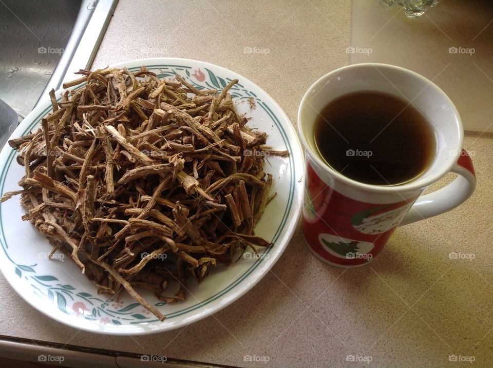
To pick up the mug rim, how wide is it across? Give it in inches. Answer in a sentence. The width across the mug rim works out to 3.3 inches.
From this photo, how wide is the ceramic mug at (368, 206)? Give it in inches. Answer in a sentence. Width-wise, the ceramic mug at (368, 206) comes in at 3.9 inches.
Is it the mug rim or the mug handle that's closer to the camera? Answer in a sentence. Between the mug rim and the mug handle, the one closer to the camera is the mug rim.
